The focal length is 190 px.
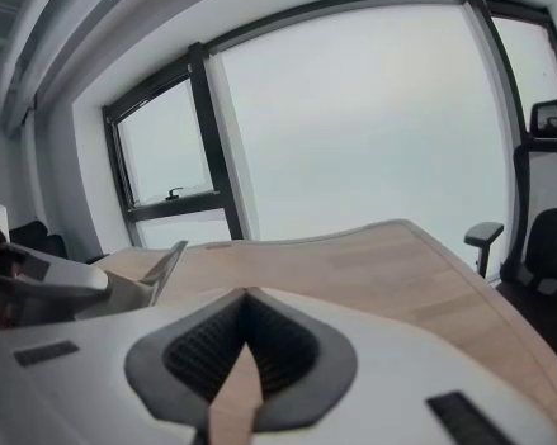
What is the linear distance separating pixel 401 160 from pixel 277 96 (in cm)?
70.7

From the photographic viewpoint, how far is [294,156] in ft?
3.14

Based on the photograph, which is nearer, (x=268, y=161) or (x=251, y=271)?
(x=251, y=271)

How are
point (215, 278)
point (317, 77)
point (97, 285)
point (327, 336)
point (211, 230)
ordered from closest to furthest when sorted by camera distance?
point (327, 336), point (97, 285), point (215, 278), point (317, 77), point (211, 230)

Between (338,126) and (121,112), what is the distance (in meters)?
1.46

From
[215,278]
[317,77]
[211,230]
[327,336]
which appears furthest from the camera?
[211,230]

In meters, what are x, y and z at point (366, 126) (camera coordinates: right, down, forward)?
(0.445, -0.453, 0.848)

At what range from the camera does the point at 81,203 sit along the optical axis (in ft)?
2.91

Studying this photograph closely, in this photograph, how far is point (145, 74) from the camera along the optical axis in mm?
801

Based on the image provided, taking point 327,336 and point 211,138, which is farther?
point 211,138

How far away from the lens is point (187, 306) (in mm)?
82

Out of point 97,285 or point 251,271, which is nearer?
point 97,285

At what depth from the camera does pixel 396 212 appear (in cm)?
94.7

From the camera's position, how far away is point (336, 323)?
0.248 feet

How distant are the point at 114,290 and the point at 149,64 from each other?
51.31 inches

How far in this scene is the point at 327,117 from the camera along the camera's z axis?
867 mm

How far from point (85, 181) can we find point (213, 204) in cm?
92.1

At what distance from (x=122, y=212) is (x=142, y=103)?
823 mm

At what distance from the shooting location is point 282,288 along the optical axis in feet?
1.40

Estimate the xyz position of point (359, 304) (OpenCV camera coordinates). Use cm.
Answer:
(14.6, 14.7, 33.3)

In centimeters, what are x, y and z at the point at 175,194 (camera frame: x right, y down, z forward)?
(-68.2, -17.5, 114.4)

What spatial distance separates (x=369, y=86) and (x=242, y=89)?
2.184 ft

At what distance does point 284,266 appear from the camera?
51.5 cm
